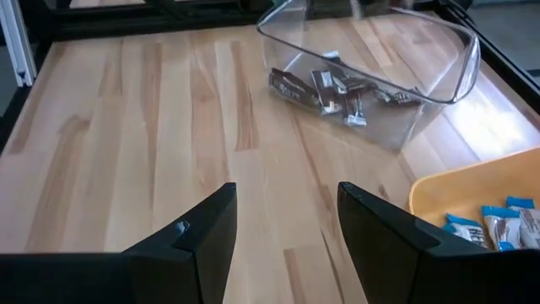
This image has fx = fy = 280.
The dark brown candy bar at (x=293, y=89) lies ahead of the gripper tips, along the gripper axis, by 29.0 cm.
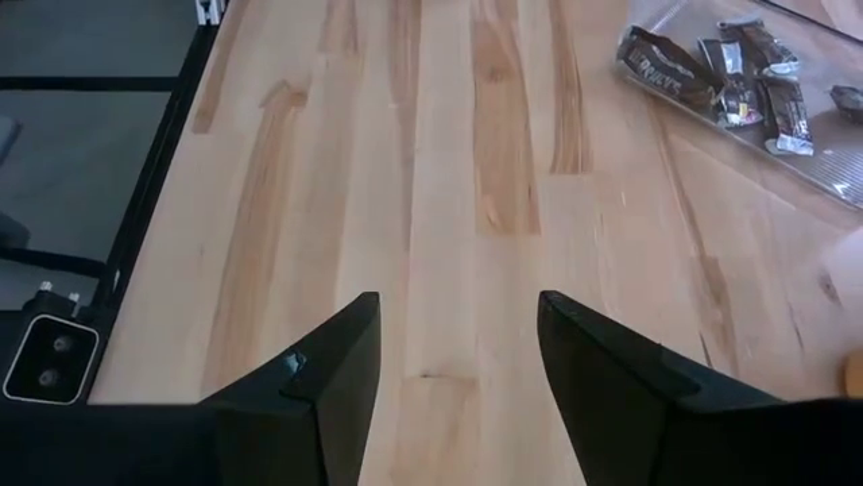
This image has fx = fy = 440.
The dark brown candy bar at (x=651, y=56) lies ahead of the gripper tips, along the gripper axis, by 25.8 cm.
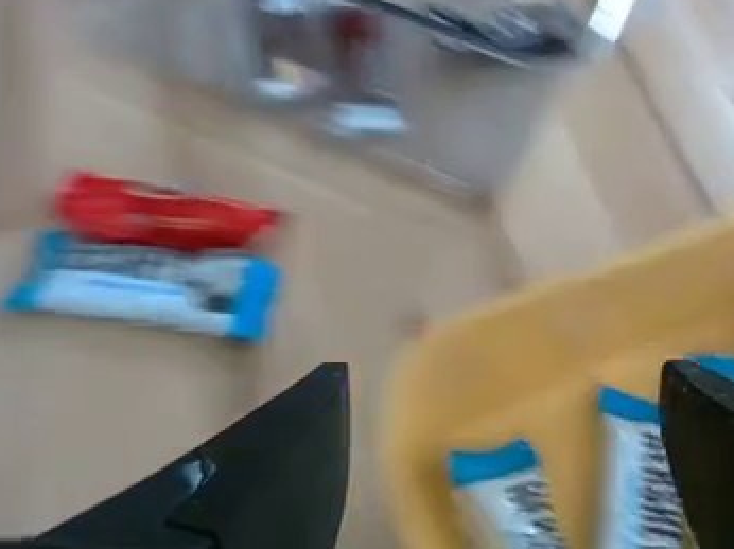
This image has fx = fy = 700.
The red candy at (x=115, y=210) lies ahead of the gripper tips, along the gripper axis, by 15.5 cm.
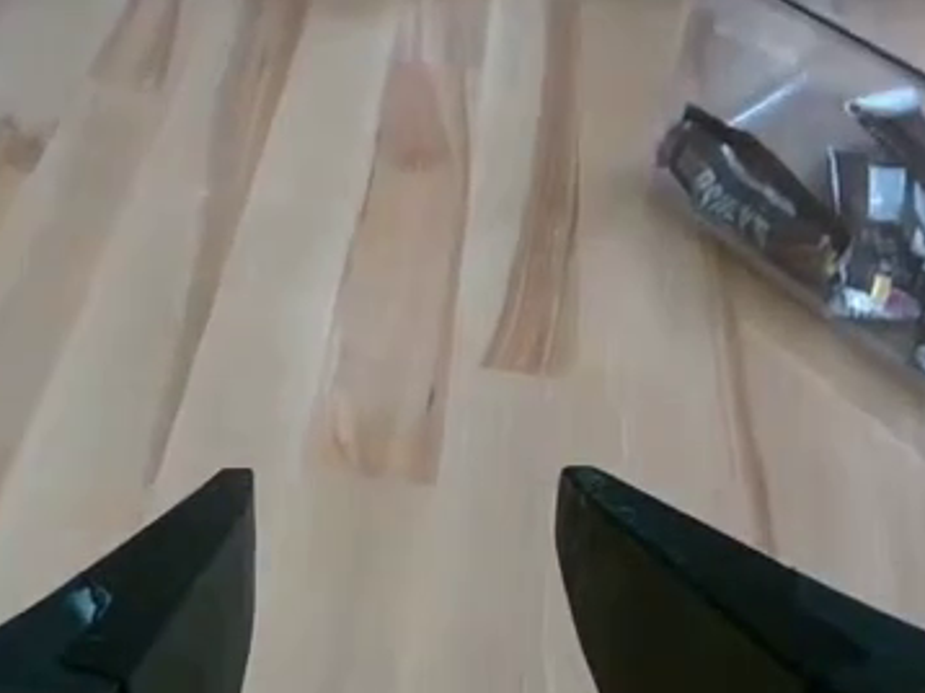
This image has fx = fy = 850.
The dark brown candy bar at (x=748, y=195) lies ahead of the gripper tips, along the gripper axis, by 21.5 cm.
